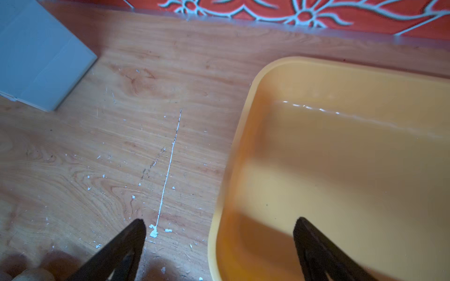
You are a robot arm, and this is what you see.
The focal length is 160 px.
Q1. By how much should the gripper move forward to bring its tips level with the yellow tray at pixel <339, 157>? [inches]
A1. 4.7 inches

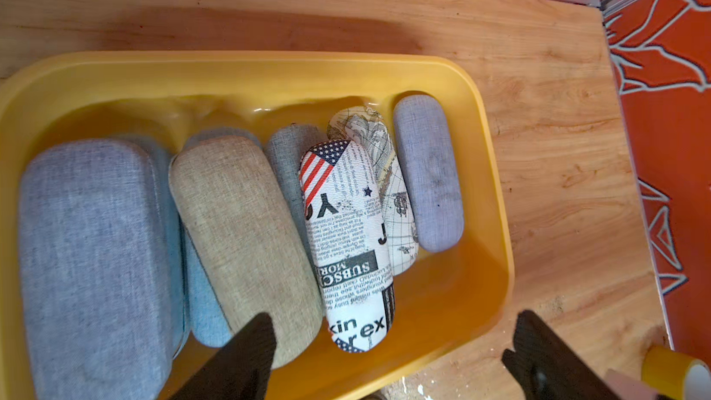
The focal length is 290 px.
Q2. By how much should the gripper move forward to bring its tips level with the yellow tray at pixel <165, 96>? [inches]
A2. 6.3 inches

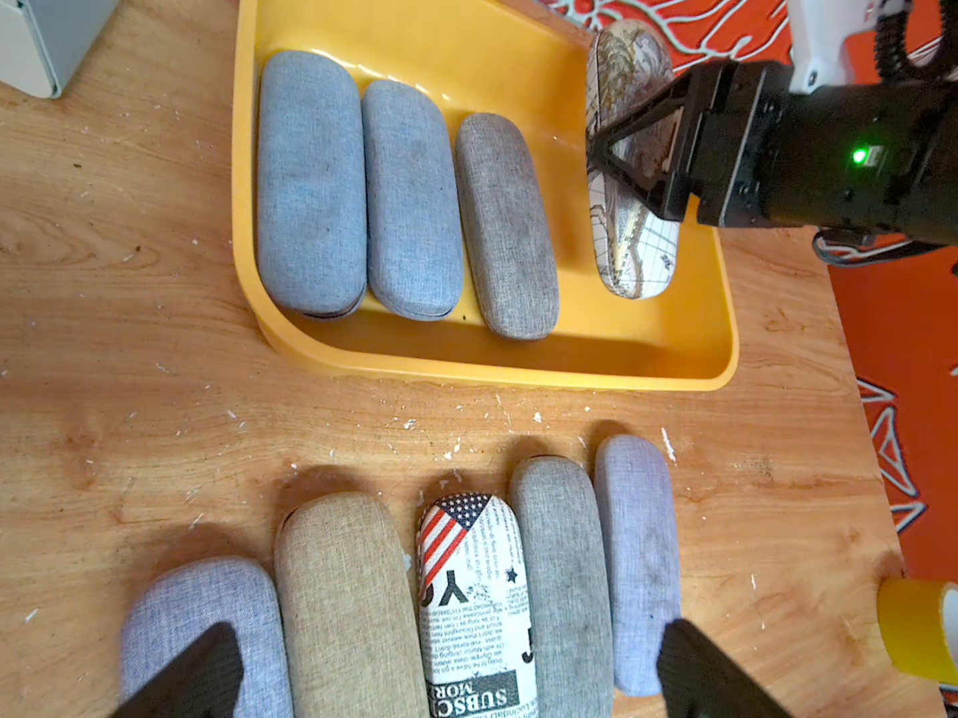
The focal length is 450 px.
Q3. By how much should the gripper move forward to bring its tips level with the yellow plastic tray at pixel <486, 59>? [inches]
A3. 13.2 inches

